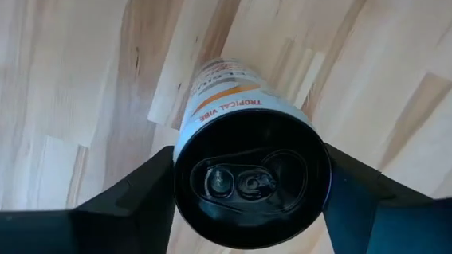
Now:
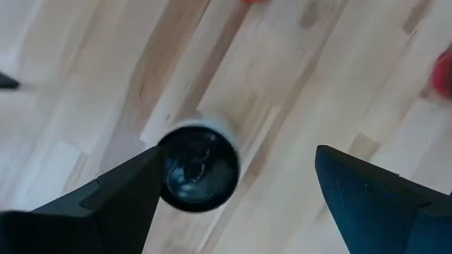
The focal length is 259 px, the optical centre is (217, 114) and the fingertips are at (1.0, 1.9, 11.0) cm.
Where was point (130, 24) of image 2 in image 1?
out of view
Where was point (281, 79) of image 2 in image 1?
[324, 13]
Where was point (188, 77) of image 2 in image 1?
[197, 27]
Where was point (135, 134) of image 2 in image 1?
[140, 114]
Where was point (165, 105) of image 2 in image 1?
[173, 70]
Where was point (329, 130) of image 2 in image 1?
[391, 71]
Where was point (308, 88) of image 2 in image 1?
[363, 23]
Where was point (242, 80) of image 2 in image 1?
[272, 23]
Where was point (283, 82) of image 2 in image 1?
[328, 17]
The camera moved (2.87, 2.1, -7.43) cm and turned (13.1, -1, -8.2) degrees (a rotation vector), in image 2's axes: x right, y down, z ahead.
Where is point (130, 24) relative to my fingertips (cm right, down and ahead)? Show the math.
In image 1: out of view, so can't triangulate
Depth by eye ≈ 30.2 cm
Right of the camera ≈ -10.3 cm
Down from the camera ≈ -10.6 cm
Offset = (right, down, depth) − fingertips = (-10.3, -10.6, 30.2) − (1.0, 1.9, 11.0) = (-11.3, -12.5, 19.2) cm
Between the fingers? no
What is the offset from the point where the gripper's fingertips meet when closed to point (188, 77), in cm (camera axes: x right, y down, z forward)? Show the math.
In image 1: (197, 27)
Lens distortion: small
Without the rotation = (197, 27) rotated by (-13.1, 1, 8.2) degrees = (210, 88)
Parallax in x = 210 − 188 = 22 px
Pixels from centre = 210 − 217 = -7 px
Depth = (focal length × move right − pixels from centre × move ahead) / parallax = (259 × 2.87 − (-7) × (-7.43)) / 22 = (743.33 − 52.01) / 22 = 691.32 / 22 = 31.4 cm
Right of the camera = (x − centre x) × depth / focal length = (188 − 217) × 31.4 / 259 = -3.5 cm
Down from the camera = (y − centre y) × depth / focal length = (77 − 114) × 31.4 / 259 = -4.5 cm
Offset = (right, down, depth) − fingertips = (-3.5, -4.5, 31.4) − (1.0, 1.9, 11.0) = (-4.5, -6.4, 20.4) cm
Between the fingers? no
